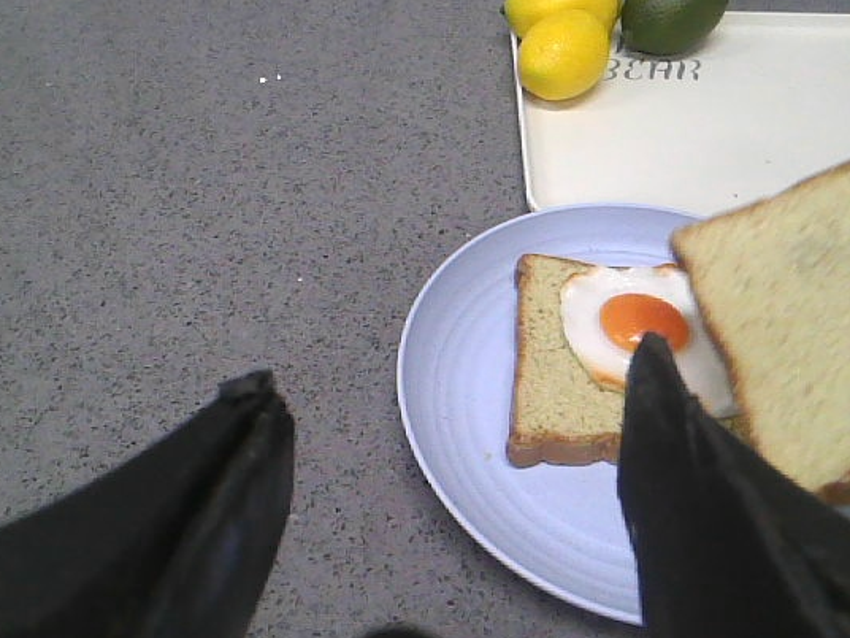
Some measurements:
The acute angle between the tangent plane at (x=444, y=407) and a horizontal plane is 31°.
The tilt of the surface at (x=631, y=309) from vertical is 83°.
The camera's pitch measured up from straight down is 41°.
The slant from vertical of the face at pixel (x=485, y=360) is 75°.
